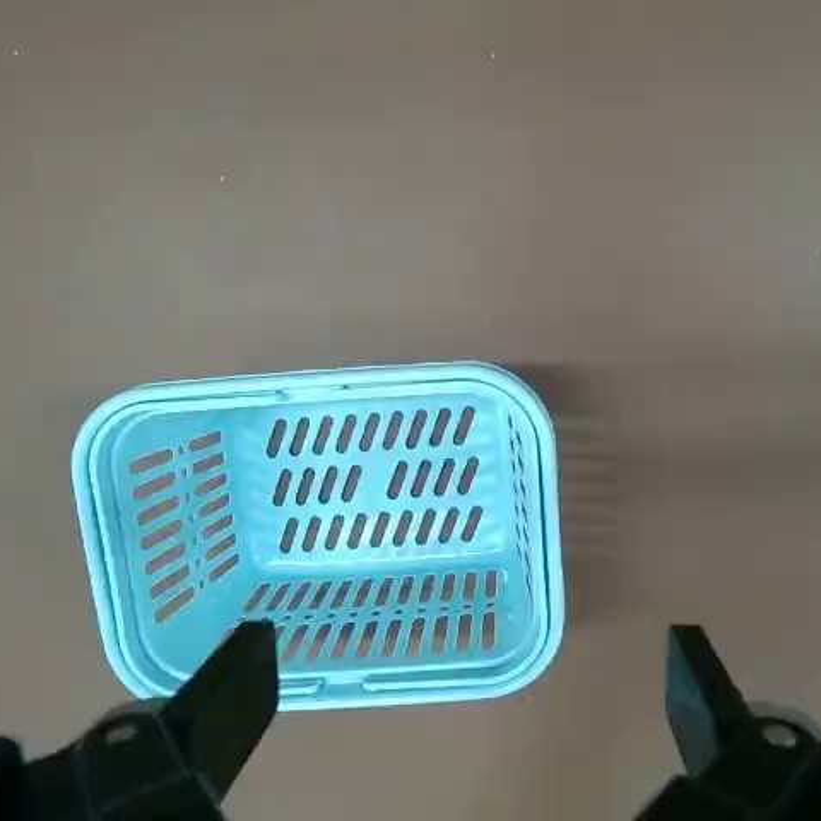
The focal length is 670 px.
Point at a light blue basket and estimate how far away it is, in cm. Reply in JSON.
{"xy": [368, 508], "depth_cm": 62.7}
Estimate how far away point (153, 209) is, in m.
0.587
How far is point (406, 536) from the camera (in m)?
0.632
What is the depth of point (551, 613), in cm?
45.4
